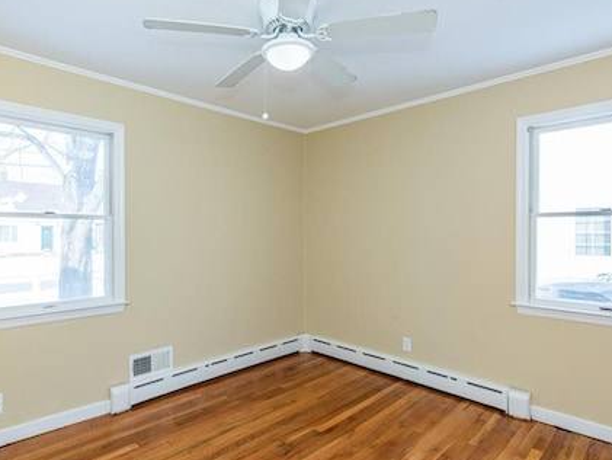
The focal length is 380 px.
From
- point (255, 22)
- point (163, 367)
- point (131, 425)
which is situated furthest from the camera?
point (163, 367)

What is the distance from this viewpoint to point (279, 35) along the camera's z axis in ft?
5.78

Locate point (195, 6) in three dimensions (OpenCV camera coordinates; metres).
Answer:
(-0.61, -1.20, 2.05)

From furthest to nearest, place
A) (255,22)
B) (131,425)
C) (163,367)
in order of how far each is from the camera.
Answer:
(163,367)
(131,425)
(255,22)

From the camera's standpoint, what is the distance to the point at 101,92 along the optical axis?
2.88 meters

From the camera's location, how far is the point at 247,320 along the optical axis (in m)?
3.96

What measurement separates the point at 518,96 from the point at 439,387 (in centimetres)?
250

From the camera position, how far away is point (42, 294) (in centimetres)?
259

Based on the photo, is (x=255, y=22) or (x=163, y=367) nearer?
(x=255, y=22)

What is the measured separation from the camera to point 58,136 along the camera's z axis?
2.71 meters

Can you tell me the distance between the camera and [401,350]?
12.3ft

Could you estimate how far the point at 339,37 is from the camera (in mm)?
1772

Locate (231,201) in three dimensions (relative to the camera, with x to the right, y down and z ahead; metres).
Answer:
(-0.77, -0.28, 3.83)

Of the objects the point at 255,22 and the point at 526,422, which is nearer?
the point at 255,22

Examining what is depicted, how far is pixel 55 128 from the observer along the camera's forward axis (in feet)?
8.79

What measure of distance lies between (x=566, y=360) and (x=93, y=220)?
3.71 m

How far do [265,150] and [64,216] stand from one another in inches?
84.1

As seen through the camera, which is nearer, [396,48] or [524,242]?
[396,48]

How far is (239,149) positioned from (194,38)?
158cm

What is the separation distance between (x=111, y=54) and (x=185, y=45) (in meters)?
0.56

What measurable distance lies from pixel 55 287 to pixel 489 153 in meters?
3.57

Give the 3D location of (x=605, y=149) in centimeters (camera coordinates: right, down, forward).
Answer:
(205, -55, 285)

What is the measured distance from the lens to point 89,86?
9.24 ft
